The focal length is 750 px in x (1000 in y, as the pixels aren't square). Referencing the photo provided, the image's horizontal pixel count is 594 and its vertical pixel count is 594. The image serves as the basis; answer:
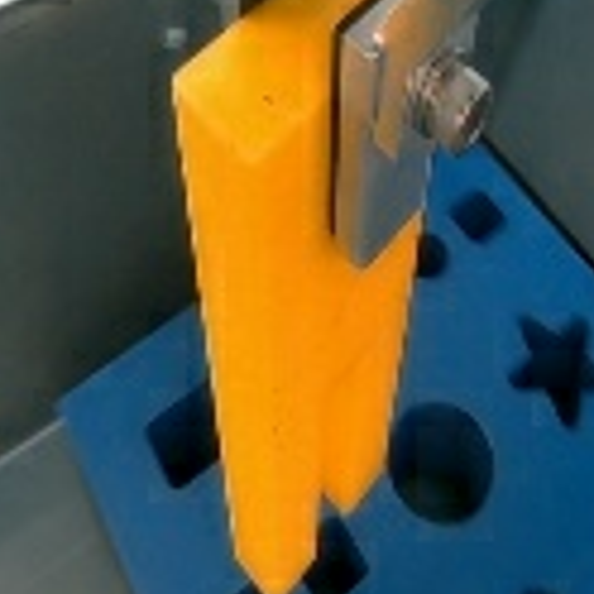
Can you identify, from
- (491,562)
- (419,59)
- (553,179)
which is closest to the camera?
(419,59)

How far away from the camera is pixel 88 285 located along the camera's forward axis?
0.360m

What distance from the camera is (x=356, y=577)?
0.309 m

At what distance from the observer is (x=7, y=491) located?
0.356 m

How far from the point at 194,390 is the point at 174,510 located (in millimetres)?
43

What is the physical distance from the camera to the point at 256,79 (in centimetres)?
13.3

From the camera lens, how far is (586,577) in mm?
280

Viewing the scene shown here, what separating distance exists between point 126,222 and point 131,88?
0.050 meters

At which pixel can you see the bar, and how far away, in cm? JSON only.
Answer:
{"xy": [289, 251], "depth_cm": 14.7}

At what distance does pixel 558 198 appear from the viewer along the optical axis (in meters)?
0.423

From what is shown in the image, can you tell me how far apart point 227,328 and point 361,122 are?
0.169 ft

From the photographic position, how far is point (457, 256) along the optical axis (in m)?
0.355

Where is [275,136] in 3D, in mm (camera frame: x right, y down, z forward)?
(-4, -21, 129)

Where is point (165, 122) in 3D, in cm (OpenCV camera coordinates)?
(-6.2, -6.1, 35.1)

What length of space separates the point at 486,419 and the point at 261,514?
0.137 meters

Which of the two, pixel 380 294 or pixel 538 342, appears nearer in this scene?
pixel 380 294

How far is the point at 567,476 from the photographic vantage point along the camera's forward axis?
300 mm

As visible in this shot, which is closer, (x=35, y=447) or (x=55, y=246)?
(x=55, y=246)
